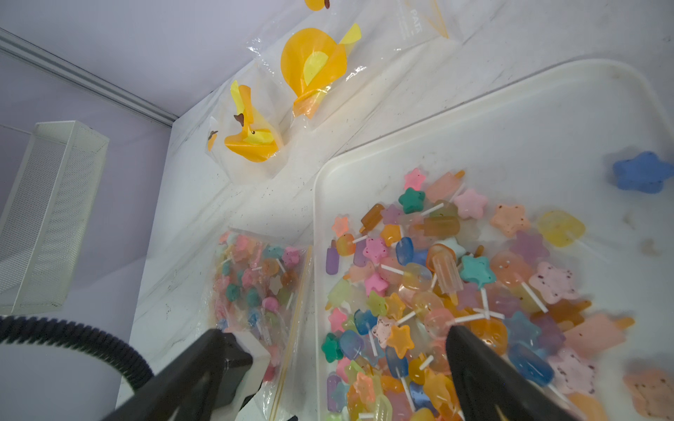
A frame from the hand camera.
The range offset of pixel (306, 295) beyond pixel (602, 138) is 11.9 cm.
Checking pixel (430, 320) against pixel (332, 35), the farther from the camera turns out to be pixel (332, 35).
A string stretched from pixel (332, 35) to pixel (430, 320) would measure 30.2 cm.
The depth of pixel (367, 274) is 23.2 cm.
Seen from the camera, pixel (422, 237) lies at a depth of 20.2 cm.
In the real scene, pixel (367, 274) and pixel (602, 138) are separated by 19.6 cm, point to point.
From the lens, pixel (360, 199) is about 26.1 cm away.
